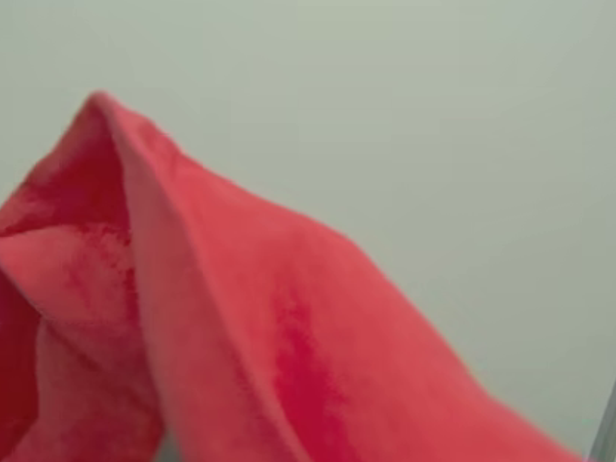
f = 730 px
Query: The spot at pixel x=327, y=94 vs the spot at pixel x=558, y=91: is the first one nearer the camera?
A) Yes
B) No
Result: A
Query: The spot at pixel x=413, y=83 vs the spot at pixel x=541, y=357: is the first one nearer the camera?
A) Yes
B) No
Result: A
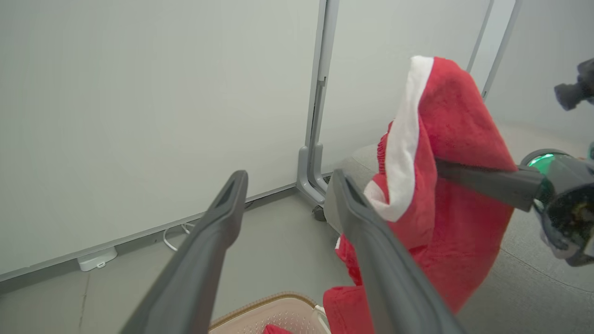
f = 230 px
Query: The spot at pixel x=240, y=293 vs the spot at pixel x=348, y=27: is the first one nearer the camera?
A) No
B) Yes
Result: B
Query: The spot at pixel x=528, y=27 vs the spot at pixel x=500, y=207: is the first one nearer the camera?
A) Yes
B) No
Result: B
